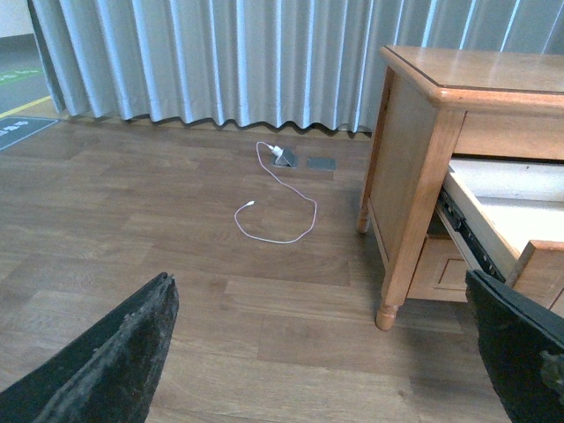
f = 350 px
What's the distance from my viewpoint to the nightstand located at <423, 150>?
Answer:
52.7 cm
What distance separates the surface at <543, 95> from the nightstand located at <423, 150>?
Answer:
15.8 cm
In this image, which is closer: the surface at <10, 233> or the surface at <448, 91>?
Answer:
the surface at <448, 91>
I'd like the distance from the camera to the surface at <13, 224>.
Answer:
107.7 cm
